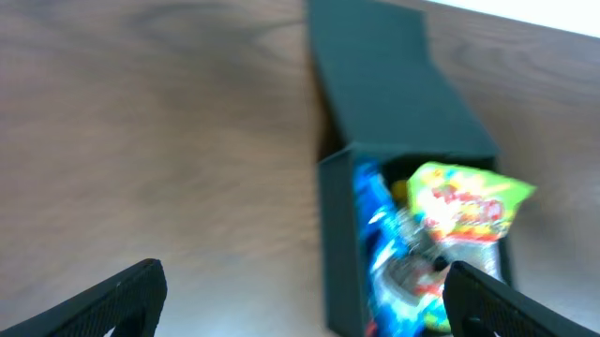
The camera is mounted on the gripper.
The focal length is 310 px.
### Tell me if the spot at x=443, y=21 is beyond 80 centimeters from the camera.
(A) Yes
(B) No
(B)

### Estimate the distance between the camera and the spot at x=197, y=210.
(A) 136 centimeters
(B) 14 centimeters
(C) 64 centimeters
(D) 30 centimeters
(D)

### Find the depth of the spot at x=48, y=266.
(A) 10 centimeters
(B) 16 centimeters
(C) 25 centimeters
(C)

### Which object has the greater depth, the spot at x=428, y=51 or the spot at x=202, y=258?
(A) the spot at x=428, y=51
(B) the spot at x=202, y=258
(A)

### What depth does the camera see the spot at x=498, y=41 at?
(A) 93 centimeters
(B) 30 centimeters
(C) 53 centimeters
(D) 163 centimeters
(C)

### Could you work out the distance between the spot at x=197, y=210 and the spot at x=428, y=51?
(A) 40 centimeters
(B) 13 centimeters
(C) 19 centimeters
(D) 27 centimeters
(A)

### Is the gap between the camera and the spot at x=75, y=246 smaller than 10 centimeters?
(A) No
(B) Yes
(A)

